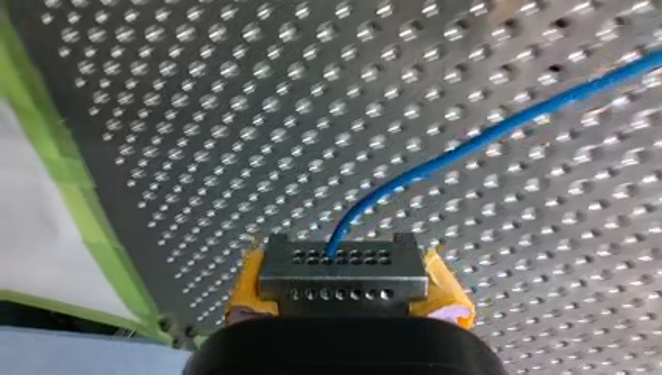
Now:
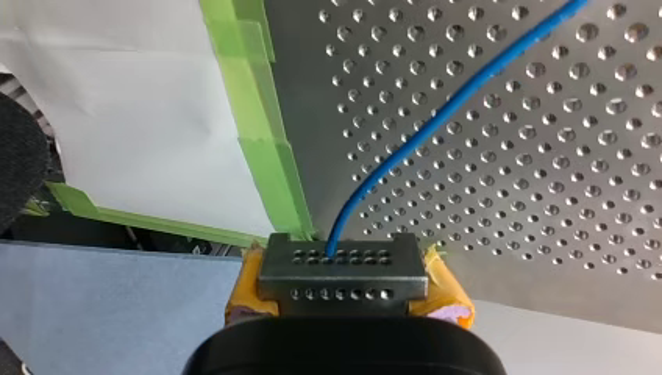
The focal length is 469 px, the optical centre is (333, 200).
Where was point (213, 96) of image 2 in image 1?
[56, 208]
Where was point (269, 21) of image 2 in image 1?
[84, 161]
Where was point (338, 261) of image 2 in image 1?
on the gripper
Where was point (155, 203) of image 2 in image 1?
[30, 287]
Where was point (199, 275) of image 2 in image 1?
[69, 353]
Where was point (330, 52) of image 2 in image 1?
[133, 185]
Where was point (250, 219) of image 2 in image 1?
[109, 301]
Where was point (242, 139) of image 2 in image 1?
[86, 242]
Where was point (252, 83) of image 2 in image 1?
[83, 202]
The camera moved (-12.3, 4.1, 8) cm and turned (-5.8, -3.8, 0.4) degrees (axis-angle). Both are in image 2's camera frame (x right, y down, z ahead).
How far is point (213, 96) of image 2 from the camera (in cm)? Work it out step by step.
Same point in image 1: (56, 208)
Lens distortion: small
With the camera's turn undone = (56, 208) rotated by (5.8, 3.8, -0.4) degrees = (96, 163)
Shift in x = 96 − 213 = -117 px
Pixels from centre = 96 − 333 = -237 px
Depth = (focal length × move right − pixels from centre × move ahead) ÷ shift = (469 × (-12.3) − (-237) × 8) ÷ (-117) = (-5768.7 − (-1896)) ÷ (-117) = -3872.7 ÷ (-117) = 33.1 cm
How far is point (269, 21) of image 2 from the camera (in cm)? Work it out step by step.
Same point in image 1: (84, 161)
Lens distortion: small
With the camera's turn undone = (84, 161) rotated by (5.8, 3.8, -0.4) degrees = (119, 116)
Shift in x = 119 − 269 = -150 px
Pixels from centre = 119 − 333 = -214 px
Depth = (focal length × move right − pixels from centre × move ahead) ÷ shift = (469 × (-12.3) − (-214) × 8) ÷ (-150) = (-5768.7 − (-1712)) ÷ (-150) = -4056.7 ÷ (-150) = 27.0 cm
